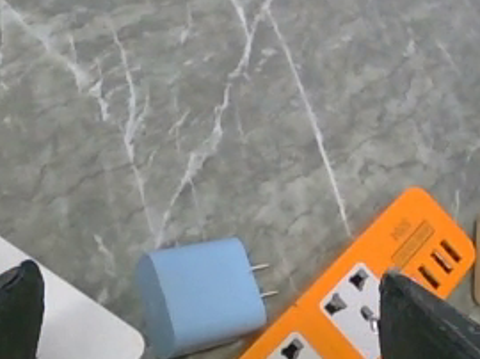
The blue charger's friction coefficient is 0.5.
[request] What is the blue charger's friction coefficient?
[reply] The blue charger's friction coefficient is 0.5.
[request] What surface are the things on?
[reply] They are on a grey, marble-patterned surface with white veins.
[request] Can you estimate how wide the small blue plug seen at (200, 299) actually is?
[reply] Maybe 47 mm.
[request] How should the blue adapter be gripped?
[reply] By its body, avoiding the prongs
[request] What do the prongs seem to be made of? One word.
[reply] Metal
